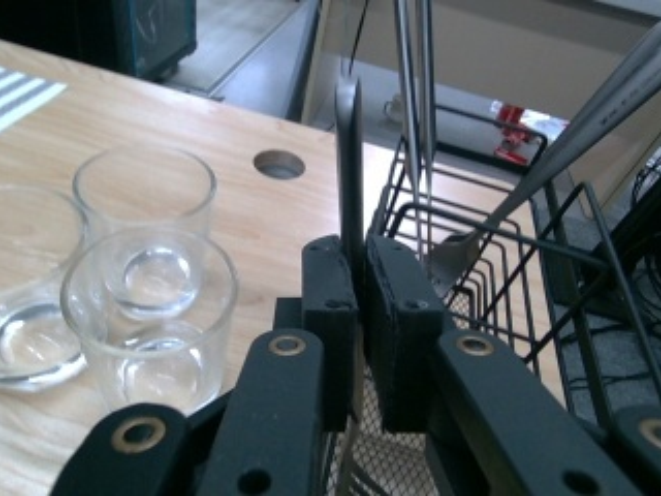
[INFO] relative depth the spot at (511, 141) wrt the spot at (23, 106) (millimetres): 1661
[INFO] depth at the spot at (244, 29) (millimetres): 2466
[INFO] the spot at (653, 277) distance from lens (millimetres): 1354
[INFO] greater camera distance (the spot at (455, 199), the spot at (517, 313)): spot at (455, 199)
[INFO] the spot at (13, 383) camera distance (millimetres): 224
